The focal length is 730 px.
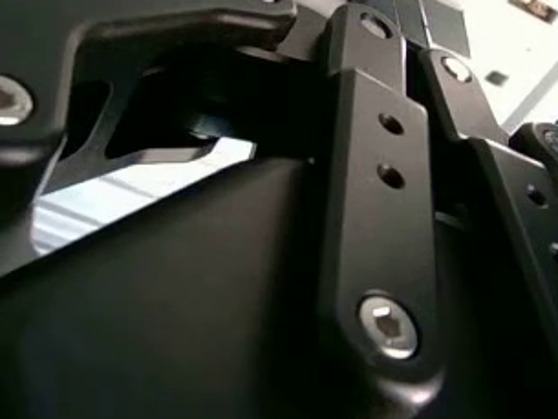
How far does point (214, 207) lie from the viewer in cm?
8.4

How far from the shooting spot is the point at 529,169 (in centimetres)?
11.0

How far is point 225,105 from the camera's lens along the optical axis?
0.12 meters

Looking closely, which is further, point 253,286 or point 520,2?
point 520,2

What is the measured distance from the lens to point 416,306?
75mm

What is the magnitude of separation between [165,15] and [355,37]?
35 millimetres

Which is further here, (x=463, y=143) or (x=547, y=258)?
(x=463, y=143)

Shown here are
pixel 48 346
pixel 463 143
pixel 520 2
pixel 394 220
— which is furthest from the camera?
pixel 520 2

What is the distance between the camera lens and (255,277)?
0.08 meters

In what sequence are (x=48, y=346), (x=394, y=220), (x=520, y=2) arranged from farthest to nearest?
(x=520, y=2), (x=394, y=220), (x=48, y=346)

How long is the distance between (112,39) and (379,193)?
0.129 ft

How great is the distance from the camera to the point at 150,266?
74mm

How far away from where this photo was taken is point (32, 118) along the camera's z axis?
0.07 metres

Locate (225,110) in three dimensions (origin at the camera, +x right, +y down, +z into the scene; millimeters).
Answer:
(-8, -16, 116)

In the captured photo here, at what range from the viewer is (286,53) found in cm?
11.8

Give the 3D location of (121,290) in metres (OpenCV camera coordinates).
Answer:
(-0.015, 0.007, 0.070)

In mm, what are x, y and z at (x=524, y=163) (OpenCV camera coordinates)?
(38, -7, 111)

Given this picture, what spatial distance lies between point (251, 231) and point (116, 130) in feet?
0.12

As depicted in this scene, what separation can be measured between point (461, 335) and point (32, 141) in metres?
0.05

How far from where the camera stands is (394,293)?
0.247 feet

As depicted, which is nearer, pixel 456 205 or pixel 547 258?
pixel 547 258

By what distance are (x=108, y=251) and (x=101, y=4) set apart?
0.04m
